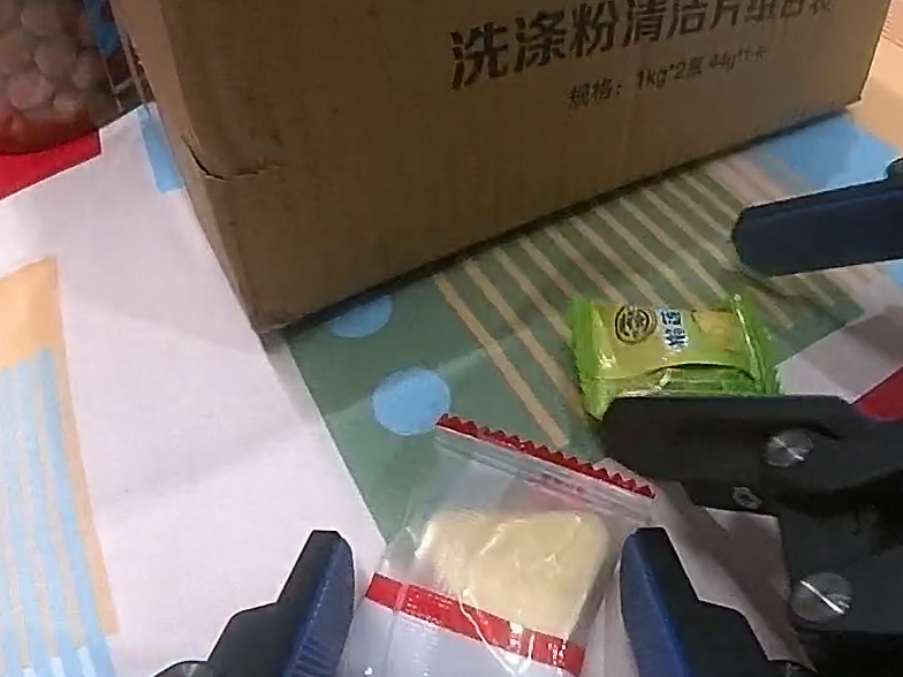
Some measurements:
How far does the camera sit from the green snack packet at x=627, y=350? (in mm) 145 millimeters
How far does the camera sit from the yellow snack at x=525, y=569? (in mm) 115 millimeters
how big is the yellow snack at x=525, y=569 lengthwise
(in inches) 1.2 inches
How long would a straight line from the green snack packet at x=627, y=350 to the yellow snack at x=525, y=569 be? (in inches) 2.1 inches
